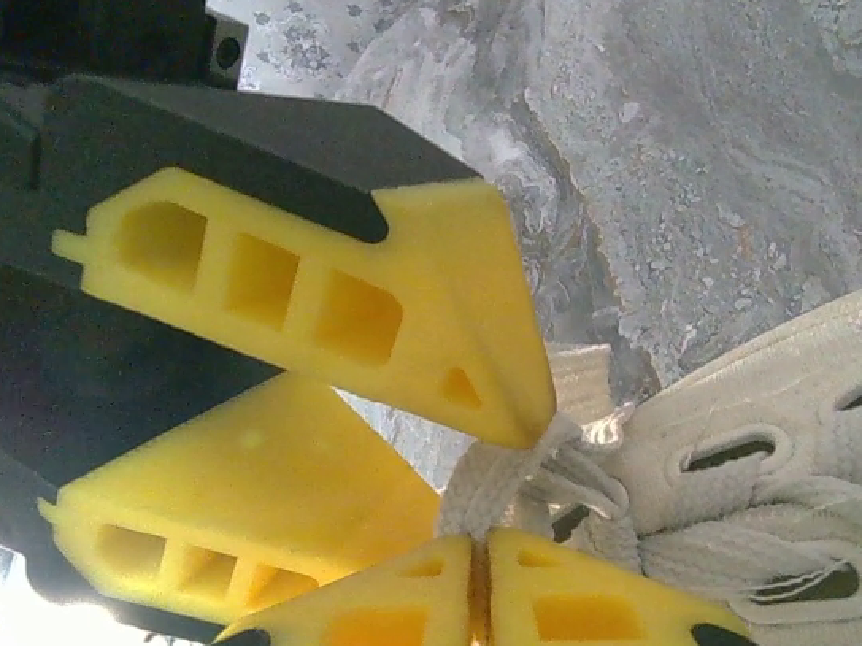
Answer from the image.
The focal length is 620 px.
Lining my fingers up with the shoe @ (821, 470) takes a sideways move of 0.061 m right.
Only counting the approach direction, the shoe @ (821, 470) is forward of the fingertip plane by 0.019 m.
